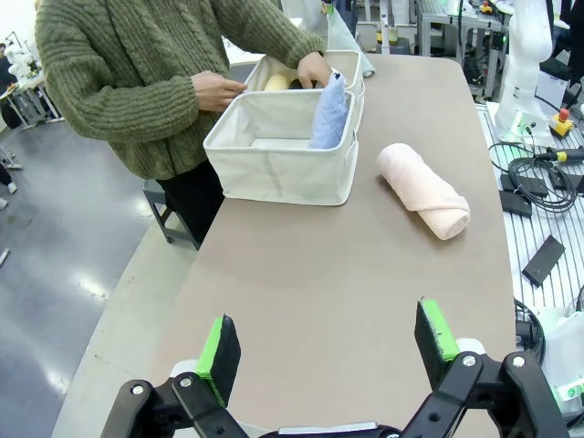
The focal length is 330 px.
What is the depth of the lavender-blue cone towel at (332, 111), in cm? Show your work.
Real size: about 6.2 cm
Edge pixels: (317, 107), (347, 116)
Size in pixels = sqrt((347 - 317)^2 + (116 - 107)^2) = 31 px
Distance = focal length * real size / size in pixels = 330 * 6.2 / 31 = 66.0 cm
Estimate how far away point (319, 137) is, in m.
0.635
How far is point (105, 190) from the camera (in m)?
2.323
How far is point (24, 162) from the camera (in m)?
3.045
